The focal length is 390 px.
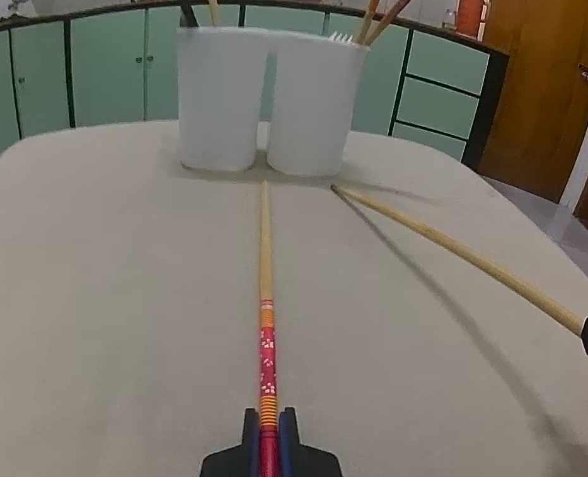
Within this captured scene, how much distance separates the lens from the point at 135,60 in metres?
1.667

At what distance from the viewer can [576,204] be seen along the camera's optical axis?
2.129 metres

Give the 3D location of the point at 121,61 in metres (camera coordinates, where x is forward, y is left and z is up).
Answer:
(1.670, 0.828, 0.937)

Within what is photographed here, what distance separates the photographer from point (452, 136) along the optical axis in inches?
66.60

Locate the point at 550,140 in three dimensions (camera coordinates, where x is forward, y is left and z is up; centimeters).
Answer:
(207.2, -165.9, 73.1)

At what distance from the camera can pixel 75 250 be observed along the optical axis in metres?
0.203

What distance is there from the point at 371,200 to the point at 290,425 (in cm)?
20.9

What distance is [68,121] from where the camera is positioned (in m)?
1.808

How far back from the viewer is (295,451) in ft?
0.293

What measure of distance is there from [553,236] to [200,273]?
2068mm

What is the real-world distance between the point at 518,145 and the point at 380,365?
8.276 feet

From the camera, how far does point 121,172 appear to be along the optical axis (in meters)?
0.304

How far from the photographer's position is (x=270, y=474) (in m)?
0.100

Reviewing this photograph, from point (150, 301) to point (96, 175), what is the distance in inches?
7.07

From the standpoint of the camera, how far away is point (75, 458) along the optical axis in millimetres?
100

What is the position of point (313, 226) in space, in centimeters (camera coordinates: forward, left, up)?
(25.7, -1.3, 0.8)

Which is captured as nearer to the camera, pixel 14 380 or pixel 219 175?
pixel 14 380

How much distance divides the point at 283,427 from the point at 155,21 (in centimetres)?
194.8

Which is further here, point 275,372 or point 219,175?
point 219,175

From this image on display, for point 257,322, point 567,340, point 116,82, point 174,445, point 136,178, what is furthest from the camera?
point 116,82

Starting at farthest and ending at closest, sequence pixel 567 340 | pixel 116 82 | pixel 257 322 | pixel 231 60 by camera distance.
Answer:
pixel 116 82
pixel 231 60
pixel 567 340
pixel 257 322

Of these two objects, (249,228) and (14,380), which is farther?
(249,228)

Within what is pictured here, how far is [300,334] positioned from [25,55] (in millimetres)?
1924
